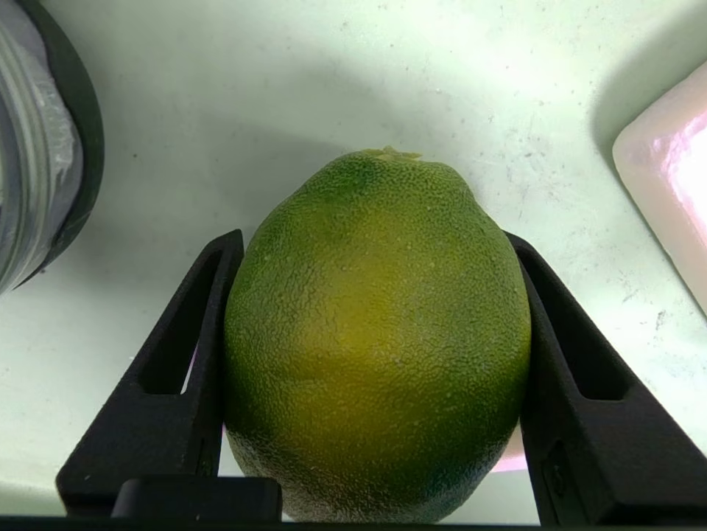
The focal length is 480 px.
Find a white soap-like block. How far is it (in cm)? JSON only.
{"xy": [702, 150], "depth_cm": 10.5}
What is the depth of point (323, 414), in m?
0.081
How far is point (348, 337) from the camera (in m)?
0.080
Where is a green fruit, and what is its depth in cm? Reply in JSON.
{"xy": [378, 310], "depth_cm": 8.0}
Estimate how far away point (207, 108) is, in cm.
12.0
